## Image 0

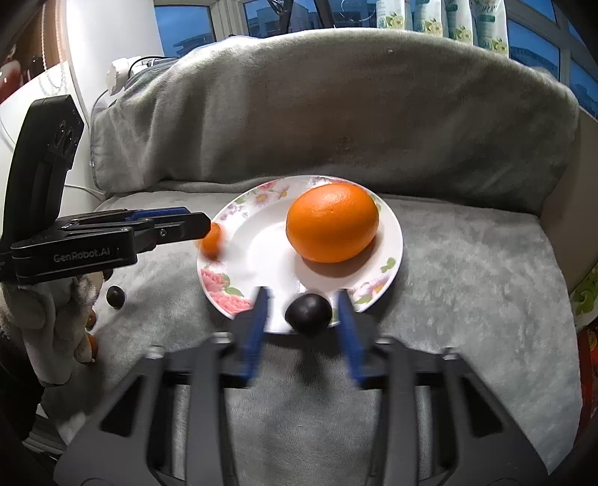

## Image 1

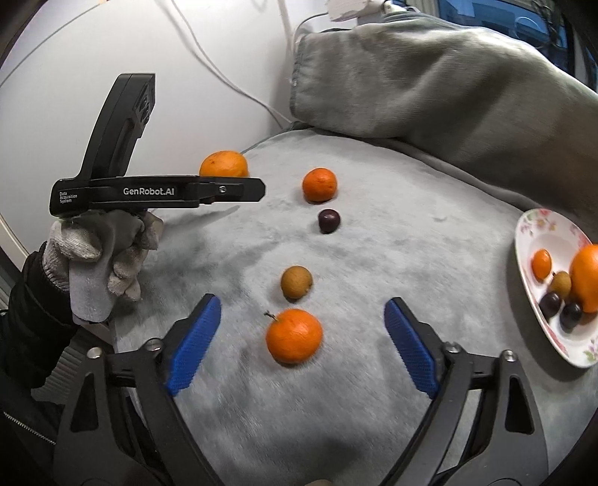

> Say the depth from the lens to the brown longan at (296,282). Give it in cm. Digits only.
16.5
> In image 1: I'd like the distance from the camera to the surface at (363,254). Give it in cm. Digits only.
19.4
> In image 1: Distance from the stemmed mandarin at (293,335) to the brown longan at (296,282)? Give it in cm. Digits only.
4.6
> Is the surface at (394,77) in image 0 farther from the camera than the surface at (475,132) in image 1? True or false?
false
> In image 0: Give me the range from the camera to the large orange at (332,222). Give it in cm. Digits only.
15.9
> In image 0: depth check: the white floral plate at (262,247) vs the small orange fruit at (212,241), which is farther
white floral plate
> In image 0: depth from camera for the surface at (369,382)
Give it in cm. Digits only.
6.4
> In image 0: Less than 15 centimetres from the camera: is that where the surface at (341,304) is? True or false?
true
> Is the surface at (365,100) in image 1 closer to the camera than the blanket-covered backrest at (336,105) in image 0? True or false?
false
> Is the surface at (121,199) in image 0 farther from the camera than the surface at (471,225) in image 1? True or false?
true
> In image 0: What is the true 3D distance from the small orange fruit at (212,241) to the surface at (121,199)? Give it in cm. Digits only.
36.0
